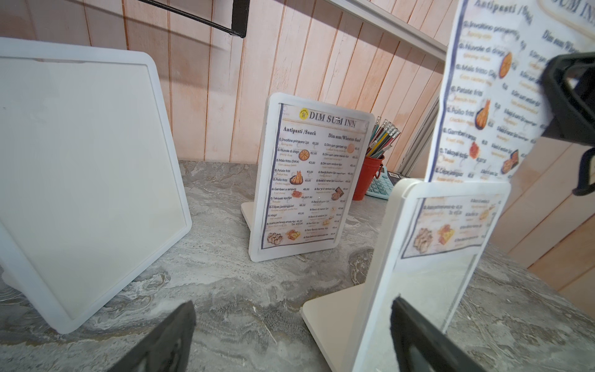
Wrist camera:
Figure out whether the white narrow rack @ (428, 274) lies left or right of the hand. Right.
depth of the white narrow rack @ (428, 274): 171 millimetres.
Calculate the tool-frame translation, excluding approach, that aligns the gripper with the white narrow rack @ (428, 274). Right by 112 millimetres, down by 47 millimetres.
